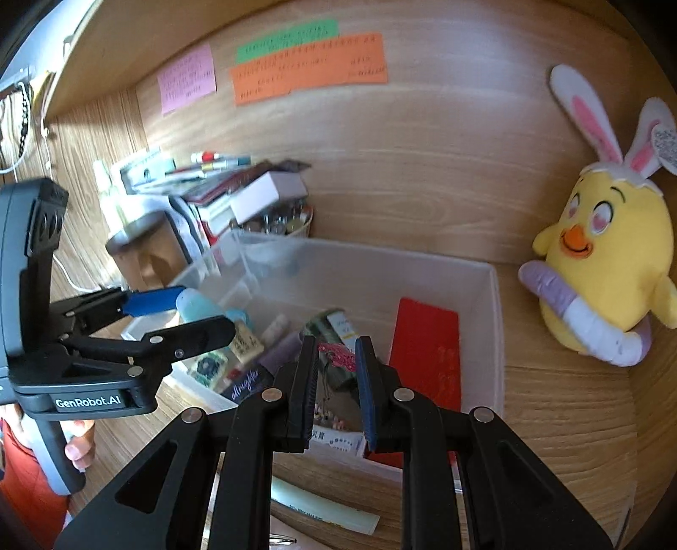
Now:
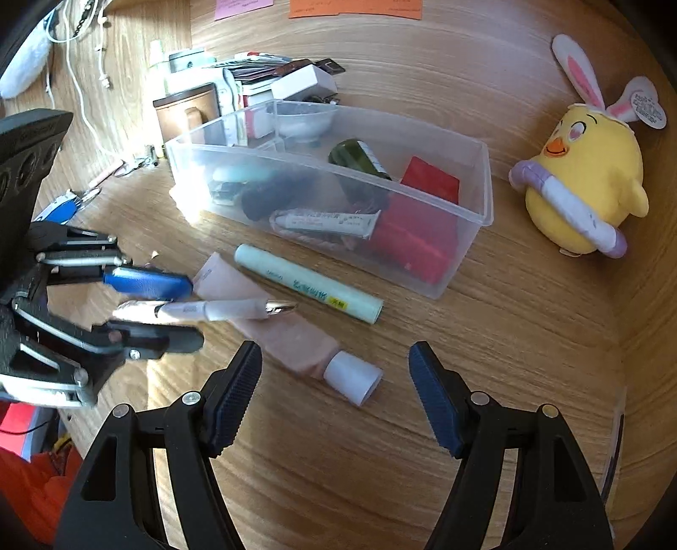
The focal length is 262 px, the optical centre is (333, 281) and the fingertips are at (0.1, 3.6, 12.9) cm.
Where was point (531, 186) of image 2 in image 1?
[548, 304]
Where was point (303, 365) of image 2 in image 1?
out of view
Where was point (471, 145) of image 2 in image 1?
[474, 272]
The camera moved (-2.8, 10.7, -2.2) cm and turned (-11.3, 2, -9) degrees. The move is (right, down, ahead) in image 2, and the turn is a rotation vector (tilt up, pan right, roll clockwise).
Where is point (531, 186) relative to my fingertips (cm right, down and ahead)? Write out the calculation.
Match in image 1: (548, 304)
Lens distortion: too large to triangulate
Estimated depth ~ 19.0 cm
Right of the camera ~ 19.4 cm
Down from the camera ~ -9.4 cm
From the fingertips = (right, down, depth) - fingertips = (19.4, -9.4, 19.0) - (0.1, 3.6, 12.9) = (19.3, -13.0, 6.1) cm
Between the fingers? no
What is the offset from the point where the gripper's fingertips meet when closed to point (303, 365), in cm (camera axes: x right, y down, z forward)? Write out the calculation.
Match in image 1: out of view, so can't triangulate
Estimated depth ~ 12.5 cm
Right of the camera ~ -1.5 cm
Down from the camera ~ 4.2 cm
From the fingertips = (right, down, depth) - fingertips = (-1.5, 4.2, 12.5) - (0.1, 3.6, 12.9) = (-1.6, 0.6, -0.4) cm
Between the fingers? yes
